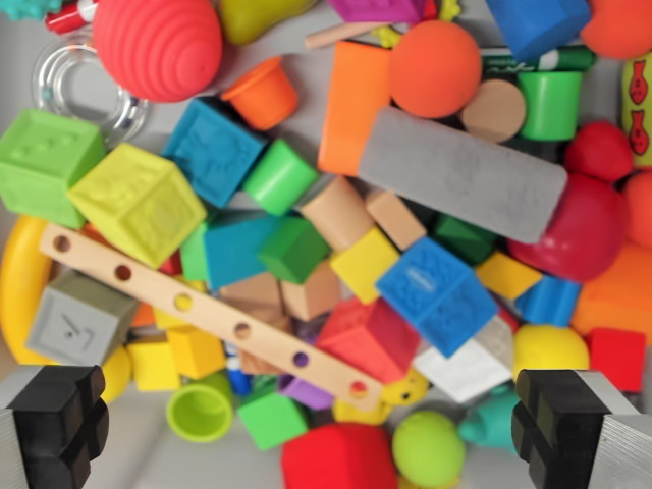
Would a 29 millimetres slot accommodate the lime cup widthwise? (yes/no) No
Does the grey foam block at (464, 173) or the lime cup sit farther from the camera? The lime cup
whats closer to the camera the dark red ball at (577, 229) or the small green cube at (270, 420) The dark red ball
